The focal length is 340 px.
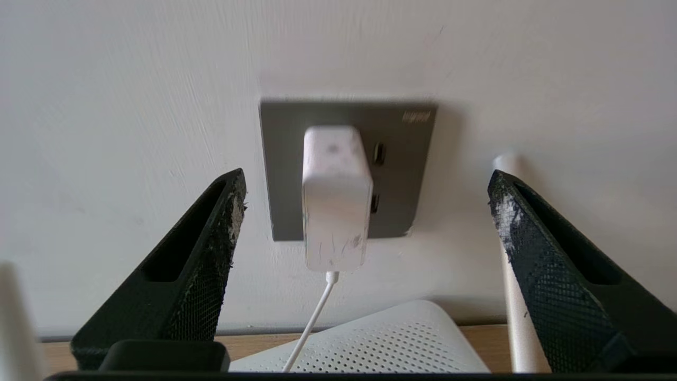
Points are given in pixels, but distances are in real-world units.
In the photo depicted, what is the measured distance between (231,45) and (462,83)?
112 mm

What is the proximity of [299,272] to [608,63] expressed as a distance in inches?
8.49

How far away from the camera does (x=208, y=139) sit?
182mm

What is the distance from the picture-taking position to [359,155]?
0.506 ft

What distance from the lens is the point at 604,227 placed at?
230 mm

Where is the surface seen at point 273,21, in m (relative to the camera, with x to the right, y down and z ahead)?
(-0.029, -0.077, 0.152)

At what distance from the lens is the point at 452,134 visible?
0.603ft

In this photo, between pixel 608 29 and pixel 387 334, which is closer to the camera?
pixel 608 29

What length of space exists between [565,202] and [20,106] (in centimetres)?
30.8

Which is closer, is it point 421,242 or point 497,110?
point 497,110

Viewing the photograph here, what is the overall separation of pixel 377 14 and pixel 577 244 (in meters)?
0.124

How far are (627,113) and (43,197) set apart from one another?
33.4 centimetres

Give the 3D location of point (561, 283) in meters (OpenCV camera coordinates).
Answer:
(0.050, 0.020, 0.076)

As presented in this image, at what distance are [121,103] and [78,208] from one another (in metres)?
0.082

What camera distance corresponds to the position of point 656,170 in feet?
0.670

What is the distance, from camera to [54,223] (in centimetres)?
21.3

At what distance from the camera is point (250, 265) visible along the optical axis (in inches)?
9.35

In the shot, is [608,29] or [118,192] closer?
[608,29]

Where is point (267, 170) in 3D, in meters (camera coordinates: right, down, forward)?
(-0.038, -0.013, 0.186)

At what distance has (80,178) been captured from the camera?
0.637 ft

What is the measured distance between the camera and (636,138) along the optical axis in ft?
0.627
